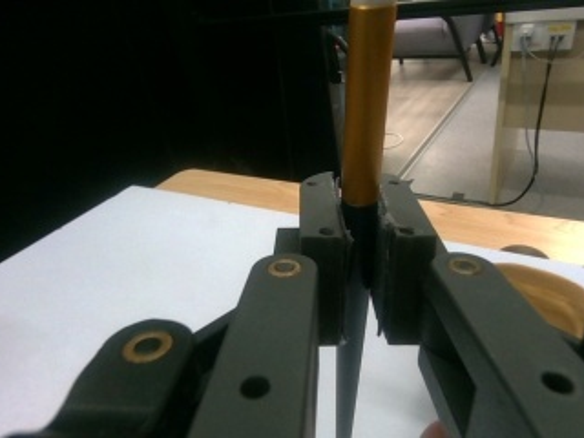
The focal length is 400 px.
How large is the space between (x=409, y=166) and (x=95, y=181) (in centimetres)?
137.0

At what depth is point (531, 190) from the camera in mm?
1600

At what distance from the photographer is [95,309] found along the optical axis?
15.75 inches

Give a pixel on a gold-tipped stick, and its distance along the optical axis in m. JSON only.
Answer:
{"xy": [367, 110], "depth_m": 0.087}

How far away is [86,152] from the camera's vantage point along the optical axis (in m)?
1.248

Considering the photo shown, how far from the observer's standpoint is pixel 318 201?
9.8cm

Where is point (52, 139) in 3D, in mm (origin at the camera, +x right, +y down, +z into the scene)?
(-669, -222, 1156)

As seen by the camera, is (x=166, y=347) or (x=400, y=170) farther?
(x=400, y=170)

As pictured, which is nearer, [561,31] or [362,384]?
[362,384]

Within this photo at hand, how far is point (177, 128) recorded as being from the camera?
4.886 feet

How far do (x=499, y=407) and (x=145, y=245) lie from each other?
47.5 cm

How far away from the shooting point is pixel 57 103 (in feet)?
3.781

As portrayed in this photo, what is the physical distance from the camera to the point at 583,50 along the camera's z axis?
44.02 inches

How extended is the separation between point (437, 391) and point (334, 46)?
59.86 inches

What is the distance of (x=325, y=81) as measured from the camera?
1.455 meters

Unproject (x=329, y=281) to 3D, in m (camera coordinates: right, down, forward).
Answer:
(0.008, 0.013, 0.085)

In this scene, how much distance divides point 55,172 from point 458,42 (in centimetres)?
276.9
